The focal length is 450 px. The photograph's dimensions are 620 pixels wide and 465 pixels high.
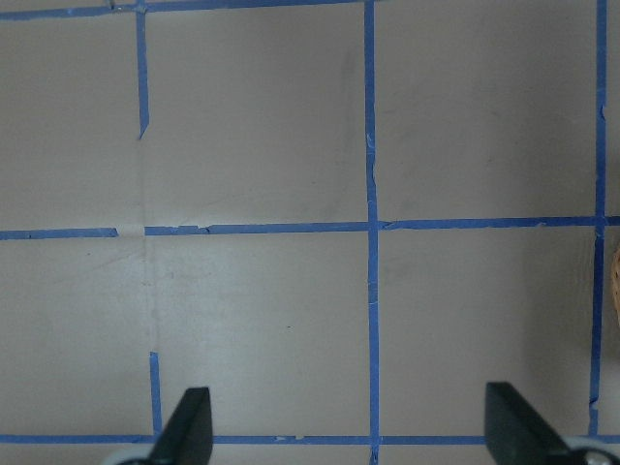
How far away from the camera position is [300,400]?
49.8 cm

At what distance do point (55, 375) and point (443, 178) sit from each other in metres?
0.483

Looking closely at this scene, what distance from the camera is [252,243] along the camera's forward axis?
48.9 centimetres

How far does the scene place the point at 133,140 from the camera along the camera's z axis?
0.487m

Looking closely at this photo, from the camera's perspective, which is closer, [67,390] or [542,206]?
[542,206]

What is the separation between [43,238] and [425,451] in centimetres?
48.4

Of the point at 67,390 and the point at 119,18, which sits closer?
the point at 119,18

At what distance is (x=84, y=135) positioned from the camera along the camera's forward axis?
0.489 metres

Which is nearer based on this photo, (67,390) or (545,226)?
(545,226)

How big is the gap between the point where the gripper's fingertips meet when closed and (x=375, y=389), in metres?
0.357

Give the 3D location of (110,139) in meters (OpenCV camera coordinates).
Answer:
(-0.218, -0.100, 0.488)

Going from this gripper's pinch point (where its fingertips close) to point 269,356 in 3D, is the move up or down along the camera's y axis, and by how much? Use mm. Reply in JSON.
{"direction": "down", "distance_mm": 80}

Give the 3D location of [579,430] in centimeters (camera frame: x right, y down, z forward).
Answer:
(29.0, 21.5, 48.5)

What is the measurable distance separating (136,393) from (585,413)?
0.494 metres

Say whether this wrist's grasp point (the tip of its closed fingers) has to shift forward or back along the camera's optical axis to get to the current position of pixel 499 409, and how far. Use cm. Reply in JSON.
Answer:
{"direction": "back", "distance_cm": 2.6}

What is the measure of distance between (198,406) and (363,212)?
1.204 ft

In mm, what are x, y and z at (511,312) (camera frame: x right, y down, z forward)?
(213, 85, 480)

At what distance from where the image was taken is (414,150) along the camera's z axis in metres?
0.474

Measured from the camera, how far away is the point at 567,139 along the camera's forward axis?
1.527ft

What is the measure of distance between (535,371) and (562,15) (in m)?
0.373

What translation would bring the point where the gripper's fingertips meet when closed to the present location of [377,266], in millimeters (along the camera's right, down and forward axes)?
(58, -21, 324)

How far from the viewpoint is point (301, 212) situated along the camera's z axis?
0.484m

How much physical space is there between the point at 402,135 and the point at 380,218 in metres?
0.090

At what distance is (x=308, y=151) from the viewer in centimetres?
47.9

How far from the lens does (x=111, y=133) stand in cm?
48.7
